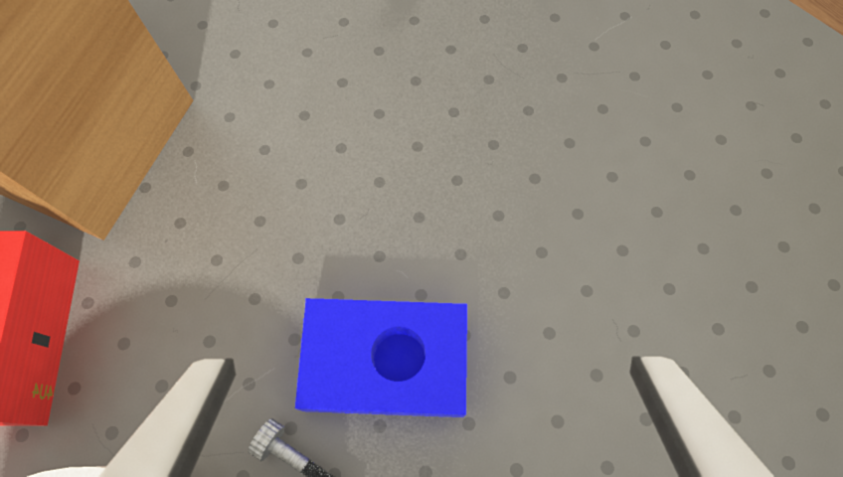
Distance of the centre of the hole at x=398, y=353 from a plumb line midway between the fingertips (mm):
20
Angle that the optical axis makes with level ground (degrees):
71
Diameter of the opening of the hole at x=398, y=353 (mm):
20
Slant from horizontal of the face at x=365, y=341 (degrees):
0
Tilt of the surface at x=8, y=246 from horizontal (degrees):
0
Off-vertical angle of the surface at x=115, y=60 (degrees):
0
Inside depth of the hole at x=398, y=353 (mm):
16
